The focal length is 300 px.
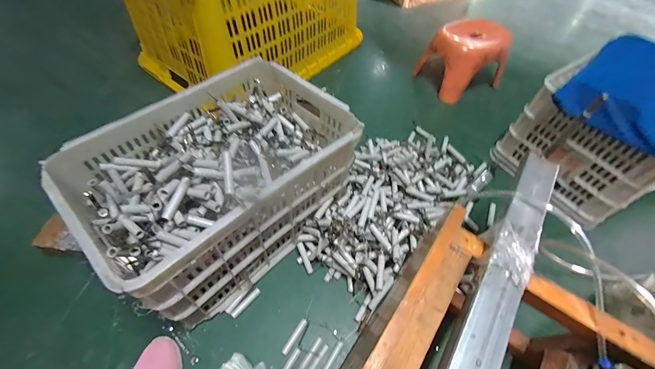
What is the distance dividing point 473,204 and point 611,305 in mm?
366

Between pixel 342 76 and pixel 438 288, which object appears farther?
pixel 342 76

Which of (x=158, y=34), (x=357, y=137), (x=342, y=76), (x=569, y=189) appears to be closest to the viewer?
(x=357, y=137)

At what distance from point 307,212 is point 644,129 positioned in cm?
77.1

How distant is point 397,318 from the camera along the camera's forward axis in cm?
39.6

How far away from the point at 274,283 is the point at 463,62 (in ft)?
3.209

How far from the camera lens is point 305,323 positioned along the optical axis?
64.8 cm

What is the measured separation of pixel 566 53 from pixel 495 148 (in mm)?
1098

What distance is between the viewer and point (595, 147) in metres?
0.738

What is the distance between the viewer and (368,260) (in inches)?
26.57

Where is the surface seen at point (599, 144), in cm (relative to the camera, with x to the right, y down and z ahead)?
(67.1, -9.8, 73.0)

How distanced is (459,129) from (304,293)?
2.697ft

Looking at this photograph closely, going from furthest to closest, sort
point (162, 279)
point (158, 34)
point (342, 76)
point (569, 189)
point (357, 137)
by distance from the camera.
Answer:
point (342, 76) > point (158, 34) > point (569, 189) > point (357, 137) > point (162, 279)

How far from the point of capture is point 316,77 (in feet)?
3.949

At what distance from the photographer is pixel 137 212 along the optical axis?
1.774 ft

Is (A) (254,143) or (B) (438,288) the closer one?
(B) (438,288)

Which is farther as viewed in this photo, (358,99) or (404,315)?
(358,99)

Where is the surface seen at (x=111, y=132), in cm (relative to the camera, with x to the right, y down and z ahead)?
(-43.3, -10.4, 59.5)

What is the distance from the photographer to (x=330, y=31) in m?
1.186

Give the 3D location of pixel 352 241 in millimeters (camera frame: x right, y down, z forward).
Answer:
(57, 131, 680)

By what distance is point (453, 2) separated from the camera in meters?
1.743

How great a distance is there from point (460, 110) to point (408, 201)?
56.3 cm

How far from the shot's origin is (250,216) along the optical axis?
0.518 metres
